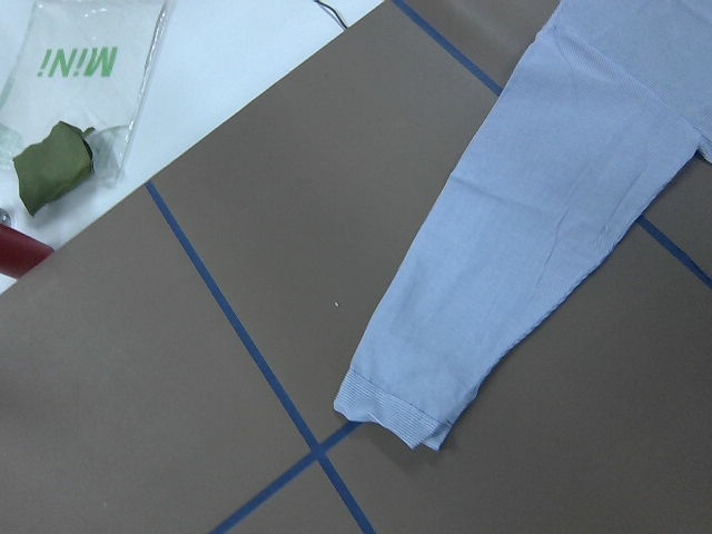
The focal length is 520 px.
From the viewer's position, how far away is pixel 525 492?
47.1 cm

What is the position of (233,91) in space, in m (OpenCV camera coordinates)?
(-0.195, -0.282, 0.818)

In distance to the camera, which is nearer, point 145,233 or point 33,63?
point 145,233

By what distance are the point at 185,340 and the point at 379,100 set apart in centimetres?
36.6

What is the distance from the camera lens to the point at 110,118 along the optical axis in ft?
2.785

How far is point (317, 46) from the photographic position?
0.812 meters

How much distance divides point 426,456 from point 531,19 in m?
0.519

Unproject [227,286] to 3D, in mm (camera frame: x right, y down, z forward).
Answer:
(-149, 19, 597)

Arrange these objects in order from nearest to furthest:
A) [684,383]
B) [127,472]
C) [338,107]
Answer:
1. [684,383]
2. [127,472]
3. [338,107]

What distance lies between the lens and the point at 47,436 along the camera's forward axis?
0.583m

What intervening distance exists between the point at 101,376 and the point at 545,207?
0.529m

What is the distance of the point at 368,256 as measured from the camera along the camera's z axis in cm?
57.3

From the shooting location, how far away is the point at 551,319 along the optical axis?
0.513 meters

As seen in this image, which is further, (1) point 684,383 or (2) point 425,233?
(2) point 425,233

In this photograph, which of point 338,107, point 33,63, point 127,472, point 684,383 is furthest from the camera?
point 33,63

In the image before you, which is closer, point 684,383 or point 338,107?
point 684,383

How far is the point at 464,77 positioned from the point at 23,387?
63.9 centimetres

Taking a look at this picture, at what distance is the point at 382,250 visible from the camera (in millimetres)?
572

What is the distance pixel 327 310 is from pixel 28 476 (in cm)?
38.2

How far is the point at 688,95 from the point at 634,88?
5.4 centimetres

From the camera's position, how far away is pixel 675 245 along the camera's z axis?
510 millimetres

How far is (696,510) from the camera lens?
0.439 metres

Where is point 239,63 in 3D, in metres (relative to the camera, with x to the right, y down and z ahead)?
(-0.188, -0.332, 0.833)
